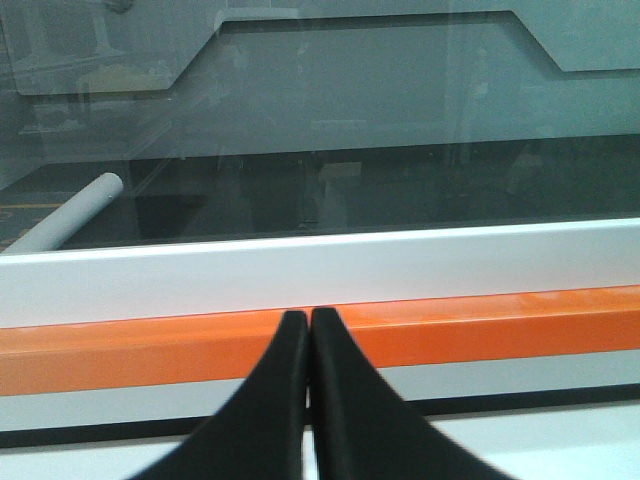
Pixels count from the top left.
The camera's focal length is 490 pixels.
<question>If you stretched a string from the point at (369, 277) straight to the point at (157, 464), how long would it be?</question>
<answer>19.4 centimetres.</answer>
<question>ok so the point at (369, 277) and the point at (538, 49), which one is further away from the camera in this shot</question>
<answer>The point at (538, 49).</answer>
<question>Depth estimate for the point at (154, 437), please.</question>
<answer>27.1 centimetres.</answer>
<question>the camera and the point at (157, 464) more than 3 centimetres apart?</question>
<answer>Yes.</answer>
